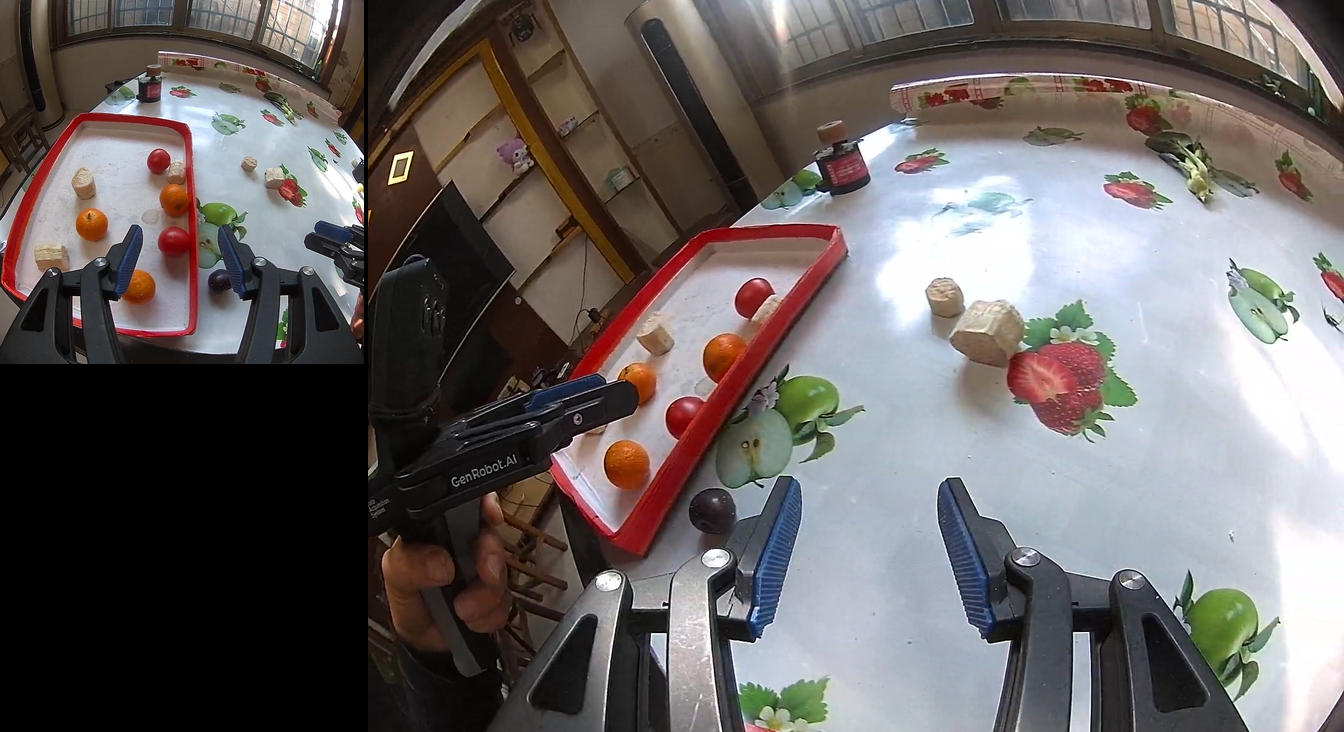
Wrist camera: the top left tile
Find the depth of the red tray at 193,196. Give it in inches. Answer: 7.8 in.
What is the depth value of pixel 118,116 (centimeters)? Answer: 27.5 cm.
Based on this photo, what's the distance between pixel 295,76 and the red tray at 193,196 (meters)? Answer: 1.502 m.
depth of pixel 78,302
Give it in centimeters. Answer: 12.0 cm.
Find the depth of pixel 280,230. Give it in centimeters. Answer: 21.6 cm.
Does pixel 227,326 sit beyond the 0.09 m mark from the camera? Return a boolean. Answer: True
